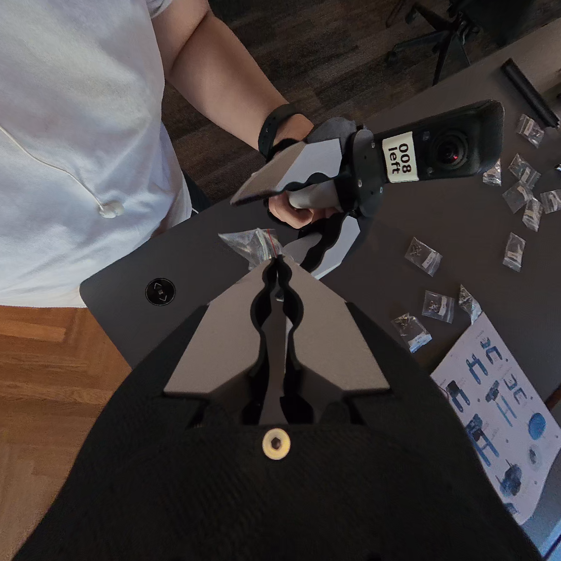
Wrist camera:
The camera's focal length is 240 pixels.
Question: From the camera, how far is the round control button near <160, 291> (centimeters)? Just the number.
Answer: 29.8

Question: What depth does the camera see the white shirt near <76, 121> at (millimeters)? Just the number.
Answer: 166

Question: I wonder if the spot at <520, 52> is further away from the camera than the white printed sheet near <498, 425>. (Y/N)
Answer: Y.

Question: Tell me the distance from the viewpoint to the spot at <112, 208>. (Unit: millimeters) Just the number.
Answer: 222

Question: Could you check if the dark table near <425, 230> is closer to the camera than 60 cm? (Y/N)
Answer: Y.

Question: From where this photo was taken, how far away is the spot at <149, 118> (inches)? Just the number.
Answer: 8.6

